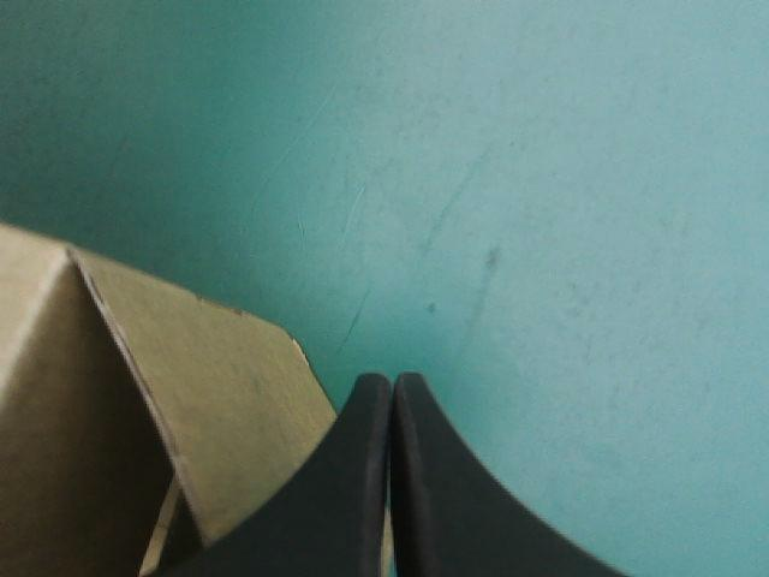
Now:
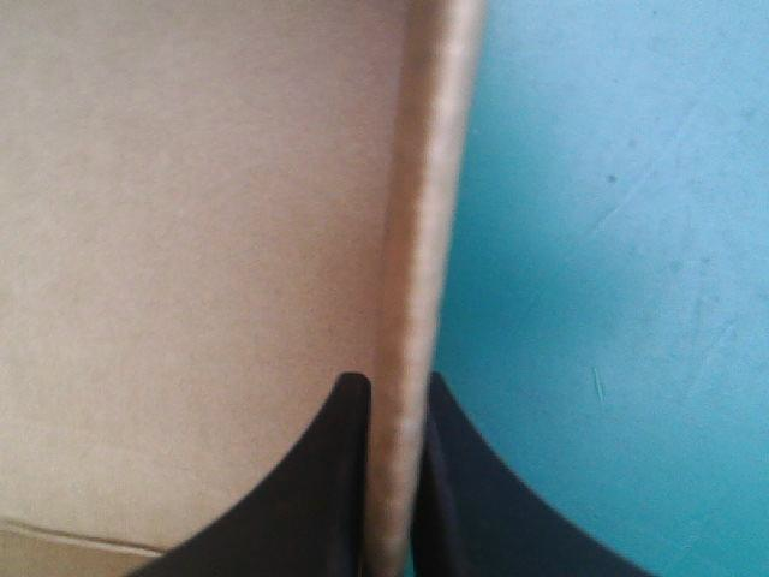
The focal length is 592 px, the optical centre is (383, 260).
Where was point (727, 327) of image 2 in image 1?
[360, 190]
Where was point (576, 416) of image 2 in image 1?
[289, 248]
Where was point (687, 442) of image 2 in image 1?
[349, 257]
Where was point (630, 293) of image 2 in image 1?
[311, 175]
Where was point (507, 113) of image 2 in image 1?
[245, 87]
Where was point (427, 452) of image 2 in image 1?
on the gripper
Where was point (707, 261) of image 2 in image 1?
[346, 156]
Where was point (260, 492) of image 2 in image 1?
on the gripper
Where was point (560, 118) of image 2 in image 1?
[271, 88]
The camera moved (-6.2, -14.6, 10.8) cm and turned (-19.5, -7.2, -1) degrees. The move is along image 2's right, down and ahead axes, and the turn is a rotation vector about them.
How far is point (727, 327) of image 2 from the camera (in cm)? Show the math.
Match in image 1: (360, 190)
Lens distortion: small
Without the rotation = (360, 190) rotated by (19.5, 7.2, 1) degrees = (440, -33)
Shift in y = -33 − 327 = -360 px
Pixels from centre = -33 − 260 = -293 px
Depth = (focal length × move down − pixels from centre × move ahead) ÷ shift = (592 × (-14.6) − (-293) × 10.8) ÷ (-360) = (-8643.2 − (-3164.4)) ÷ (-360) = -5478.8 ÷ (-360) = 15.2 cm
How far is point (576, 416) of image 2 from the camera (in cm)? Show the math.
Match in image 1: (289, 248)
Lens distortion: small
Without the rotation = (289, 248) rotated by (19.5, 7.2, 1) degrees = (363, 37)
Shift in y = 37 − 416 = -379 px
Pixels from centre = 37 − 260 = -223 px
Depth = (focal length × move down − pixels from centre × move ahead) ÷ shift = (592 × (-14.6) − (-223) × 10.8) ÷ (-379) = (-8643.2 − (-2408.4)) ÷ (-379) = -6234.8 ÷ (-379) = 16.5 cm
